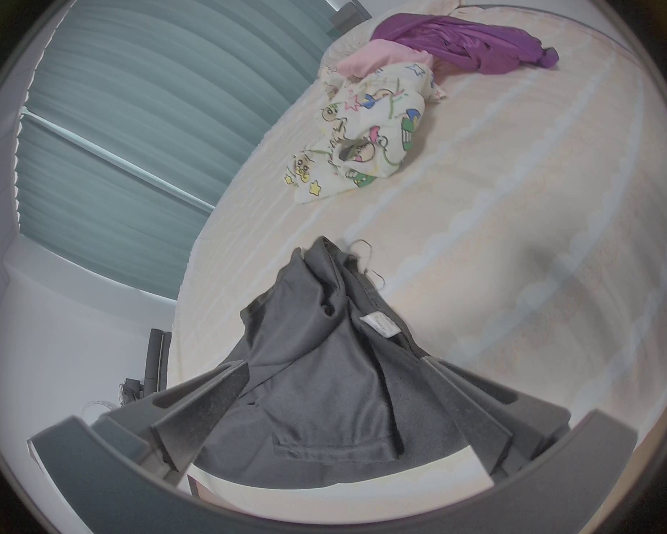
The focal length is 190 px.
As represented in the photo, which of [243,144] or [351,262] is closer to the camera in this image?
[351,262]

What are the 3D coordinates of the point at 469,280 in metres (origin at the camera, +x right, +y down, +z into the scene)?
(0.100, 0.009, 0.120)

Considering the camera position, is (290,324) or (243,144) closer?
(290,324)

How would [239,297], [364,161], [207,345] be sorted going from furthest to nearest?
[207,345], [239,297], [364,161]

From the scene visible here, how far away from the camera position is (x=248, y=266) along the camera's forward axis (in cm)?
36.7

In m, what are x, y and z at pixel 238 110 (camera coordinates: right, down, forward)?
(-0.668, -1.110, 1.005)

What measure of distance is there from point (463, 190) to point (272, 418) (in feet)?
0.980

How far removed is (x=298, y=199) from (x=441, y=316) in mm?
265

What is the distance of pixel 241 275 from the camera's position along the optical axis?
1.247 ft

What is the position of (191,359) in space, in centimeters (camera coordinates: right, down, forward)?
(-45.7, 29.7, 47.7)

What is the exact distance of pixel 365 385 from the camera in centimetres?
13.0

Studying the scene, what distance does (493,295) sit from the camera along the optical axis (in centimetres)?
10.6

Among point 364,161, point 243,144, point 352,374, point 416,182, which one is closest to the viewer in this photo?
point 352,374

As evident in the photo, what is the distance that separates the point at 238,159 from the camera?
126.3cm

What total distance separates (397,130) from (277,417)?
31.9 centimetres

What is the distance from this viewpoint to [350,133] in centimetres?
18.9

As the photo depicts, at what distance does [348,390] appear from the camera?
13.7 centimetres

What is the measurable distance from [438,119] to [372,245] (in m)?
0.188

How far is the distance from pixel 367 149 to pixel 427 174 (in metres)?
0.076

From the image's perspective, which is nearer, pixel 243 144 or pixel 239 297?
pixel 239 297

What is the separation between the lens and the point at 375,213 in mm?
198

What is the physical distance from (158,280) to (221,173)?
5.369 feet

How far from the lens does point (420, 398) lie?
10.1cm
